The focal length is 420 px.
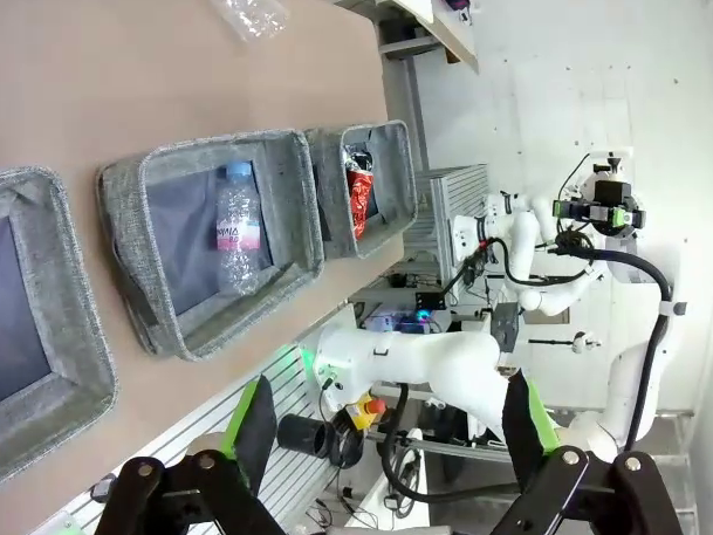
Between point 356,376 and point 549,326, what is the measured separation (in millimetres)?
2792

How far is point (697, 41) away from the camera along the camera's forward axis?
2.043m

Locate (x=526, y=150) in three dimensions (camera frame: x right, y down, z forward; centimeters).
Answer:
(128.3, -89.4, 297.8)

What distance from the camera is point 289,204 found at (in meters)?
0.616

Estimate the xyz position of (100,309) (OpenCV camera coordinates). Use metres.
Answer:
(-0.269, 0.043, 0.390)

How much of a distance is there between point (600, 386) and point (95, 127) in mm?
3836

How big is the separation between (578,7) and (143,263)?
3363 millimetres

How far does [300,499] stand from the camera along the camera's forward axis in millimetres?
906

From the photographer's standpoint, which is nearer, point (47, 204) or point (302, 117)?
point (47, 204)

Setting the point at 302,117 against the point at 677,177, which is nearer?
the point at 302,117

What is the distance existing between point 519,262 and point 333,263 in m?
1.202

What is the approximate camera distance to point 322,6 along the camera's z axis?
72.8cm

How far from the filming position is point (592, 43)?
2.465m

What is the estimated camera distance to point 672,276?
0.599 metres

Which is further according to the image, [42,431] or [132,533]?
[42,431]

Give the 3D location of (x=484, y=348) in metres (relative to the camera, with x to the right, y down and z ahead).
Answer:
(0.259, 0.164, 0.830)

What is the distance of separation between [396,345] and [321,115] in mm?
492

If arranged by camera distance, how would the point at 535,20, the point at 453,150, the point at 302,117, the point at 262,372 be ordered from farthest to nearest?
the point at 453,150 → the point at 535,20 → the point at 262,372 → the point at 302,117

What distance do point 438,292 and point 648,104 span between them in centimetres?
217.3

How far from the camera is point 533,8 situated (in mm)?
2598

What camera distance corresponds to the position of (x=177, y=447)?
62.3cm

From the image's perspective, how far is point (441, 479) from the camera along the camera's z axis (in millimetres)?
2919

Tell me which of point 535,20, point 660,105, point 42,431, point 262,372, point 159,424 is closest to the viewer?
point 42,431
